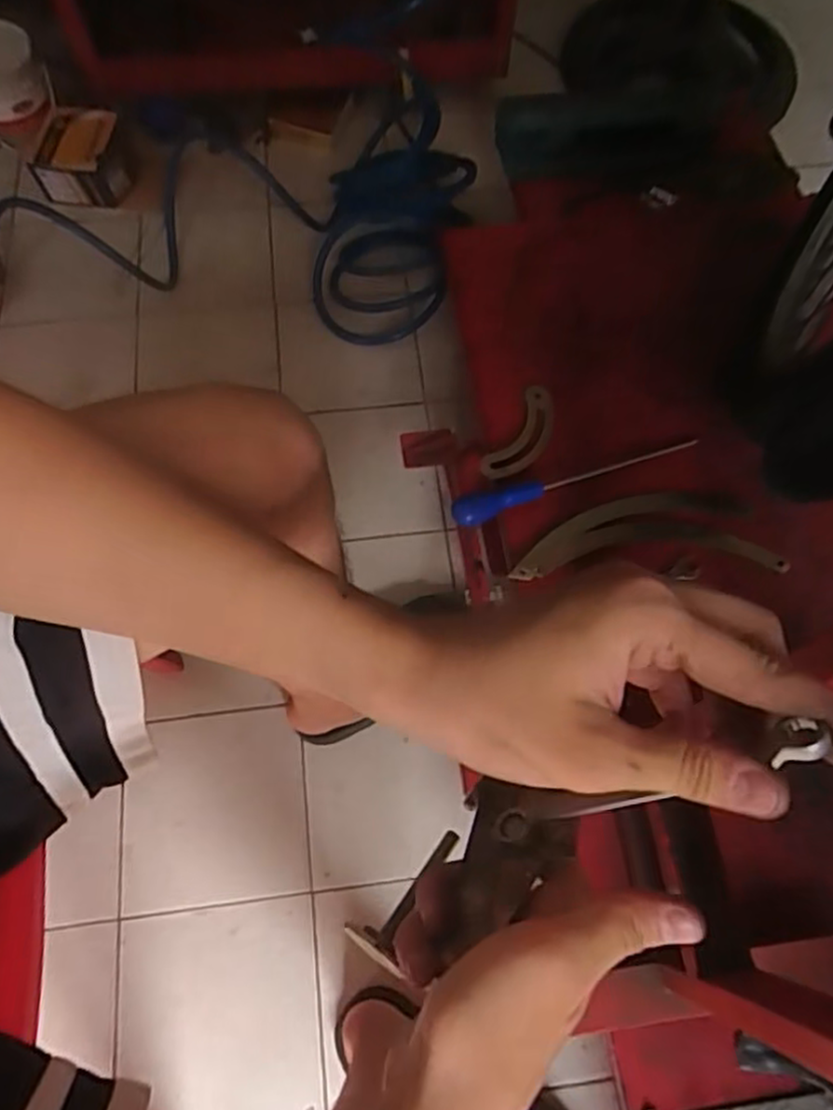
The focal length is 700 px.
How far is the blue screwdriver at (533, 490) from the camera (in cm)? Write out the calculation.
Edge pixels: (453, 521), (698, 439)
Real span parallel to the image plane ≈ 25.5 cm
Apparent span = √((698 − 453)² + (521 − 439)²) = 258 px
Depth = focal length × real span ÷ apparent span = 700 × 25.5 ÷ 258 = 69.2 cm
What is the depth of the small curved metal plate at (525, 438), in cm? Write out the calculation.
Edge pixels: (547, 390), (489, 480)
Real span parallel to the image plane ≈ 11.3 cm
Apparent span = √((547 − 489)² + (480 − 390)²) = 107 px
Depth = focal length × real span ÷ apparent span = 700 × 11.3 ÷ 107 = 73.9 cm
